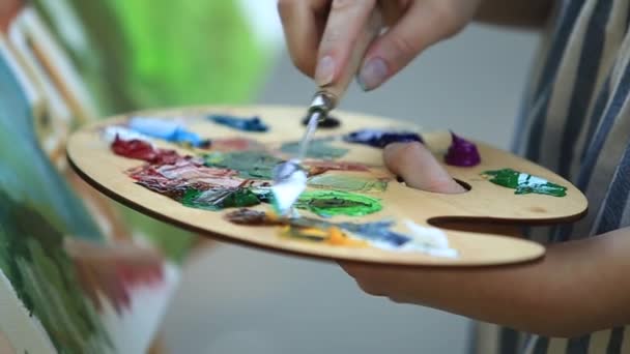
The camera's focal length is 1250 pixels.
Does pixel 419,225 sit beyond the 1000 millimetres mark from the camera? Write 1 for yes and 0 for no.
0
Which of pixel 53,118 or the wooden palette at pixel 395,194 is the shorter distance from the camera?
the wooden palette at pixel 395,194
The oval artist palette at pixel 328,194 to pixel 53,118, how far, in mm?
356 millimetres
